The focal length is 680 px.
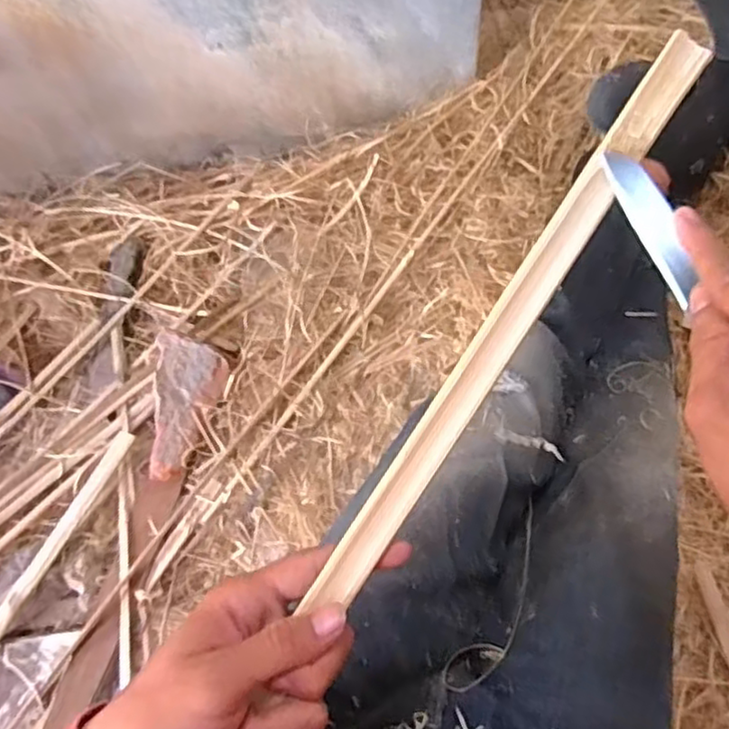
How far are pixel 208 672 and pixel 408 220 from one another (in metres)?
0.781

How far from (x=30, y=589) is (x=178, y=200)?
0.551 metres

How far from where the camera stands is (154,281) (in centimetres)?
99.2

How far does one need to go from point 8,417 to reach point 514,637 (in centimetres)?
72.9

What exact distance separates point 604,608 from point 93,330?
765 mm

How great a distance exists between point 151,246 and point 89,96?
202 mm

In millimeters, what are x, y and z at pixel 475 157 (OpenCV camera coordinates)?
(169, -292, 978)

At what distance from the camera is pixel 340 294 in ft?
3.130

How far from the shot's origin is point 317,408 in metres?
0.892

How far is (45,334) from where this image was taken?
1.015 metres

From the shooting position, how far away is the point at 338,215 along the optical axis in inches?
38.73

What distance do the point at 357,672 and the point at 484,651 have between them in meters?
0.100

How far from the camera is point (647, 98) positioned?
1.080 feet

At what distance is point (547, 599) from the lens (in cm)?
53.5

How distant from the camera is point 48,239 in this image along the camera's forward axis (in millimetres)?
1035

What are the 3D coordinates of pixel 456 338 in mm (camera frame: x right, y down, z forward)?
(130, -30, 898)

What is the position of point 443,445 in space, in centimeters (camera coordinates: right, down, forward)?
(4.2, 4.1, 32.8)

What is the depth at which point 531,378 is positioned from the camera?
62.5 centimetres
